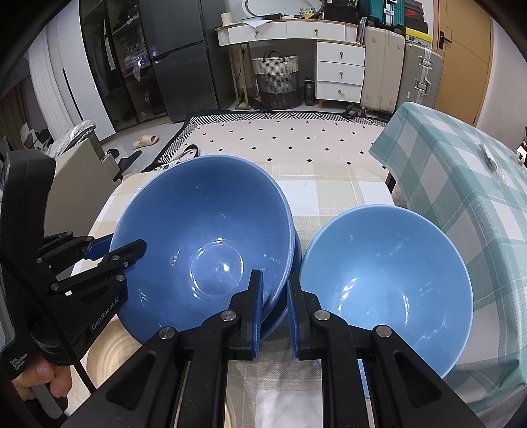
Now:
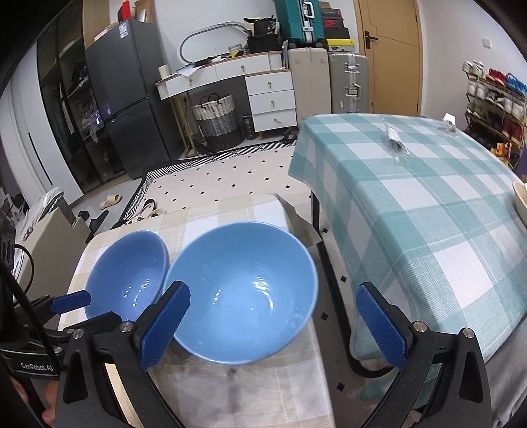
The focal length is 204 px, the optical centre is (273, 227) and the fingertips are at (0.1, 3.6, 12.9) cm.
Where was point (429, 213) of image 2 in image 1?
[521, 247]
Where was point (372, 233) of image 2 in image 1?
[483, 252]
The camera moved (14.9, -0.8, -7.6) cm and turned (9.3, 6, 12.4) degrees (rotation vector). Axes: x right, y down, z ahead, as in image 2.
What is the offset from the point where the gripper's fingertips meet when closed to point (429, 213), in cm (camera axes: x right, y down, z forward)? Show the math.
In image 1: (521, 247)
Lens distortion: too large to triangulate
Depth ≈ 24.2 cm
Right of the camera ≈ 24.0 cm
Down from the camera ≈ -2.2 cm
Offset = (right, down, depth) - fingertips = (24.0, -2.2, 24.2) - (0.1, 3.6, 12.9) = (23.9, -5.8, 11.3) cm
Between the fingers? no
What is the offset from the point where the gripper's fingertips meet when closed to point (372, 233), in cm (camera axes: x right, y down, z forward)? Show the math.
In image 1: (483, 252)
Lens distortion: too large to triangulate
Depth ≈ 27.7 cm
Right of the camera ≈ 14.8 cm
Down from the camera ≈ 0.9 cm
Offset = (right, down, depth) - fingertips = (14.8, 0.9, 27.7) - (0.1, 3.6, 12.9) = (14.7, -2.7, 14.8) cm
Between the fingers? no
